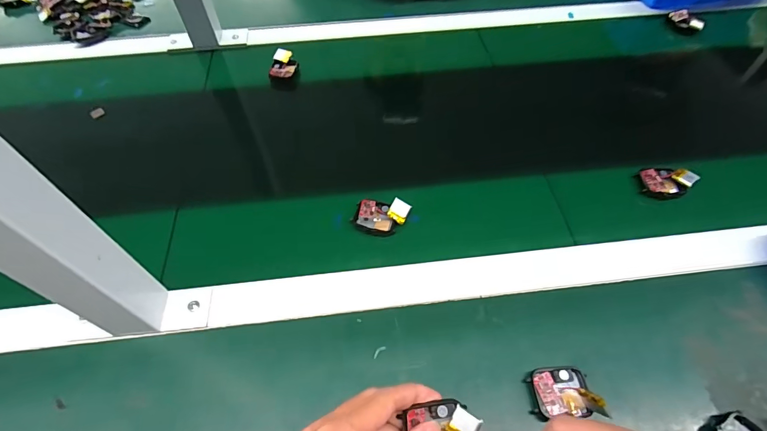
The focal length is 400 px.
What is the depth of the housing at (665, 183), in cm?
43.8
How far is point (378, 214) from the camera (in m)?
0.402
